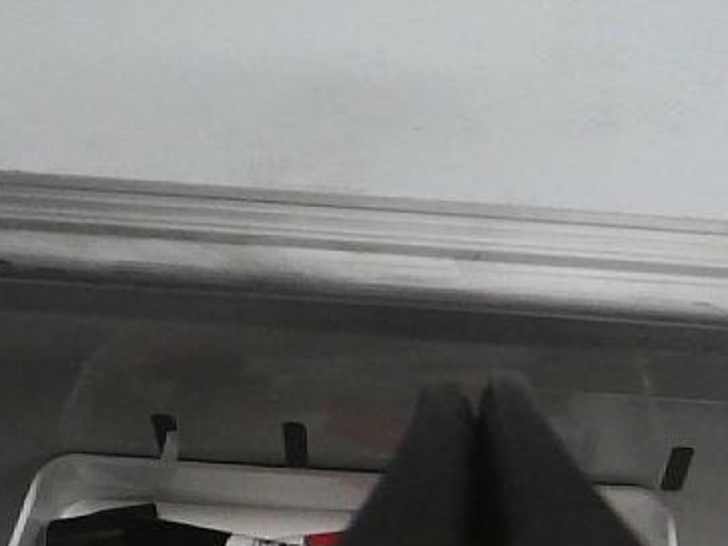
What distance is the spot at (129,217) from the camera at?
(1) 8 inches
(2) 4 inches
1
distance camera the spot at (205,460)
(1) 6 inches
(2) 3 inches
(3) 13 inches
3
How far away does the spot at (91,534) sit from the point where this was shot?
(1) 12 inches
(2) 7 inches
1
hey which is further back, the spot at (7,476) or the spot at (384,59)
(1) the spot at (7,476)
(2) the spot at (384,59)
1
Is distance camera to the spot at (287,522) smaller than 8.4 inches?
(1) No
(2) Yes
1
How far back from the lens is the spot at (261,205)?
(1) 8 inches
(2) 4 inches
1
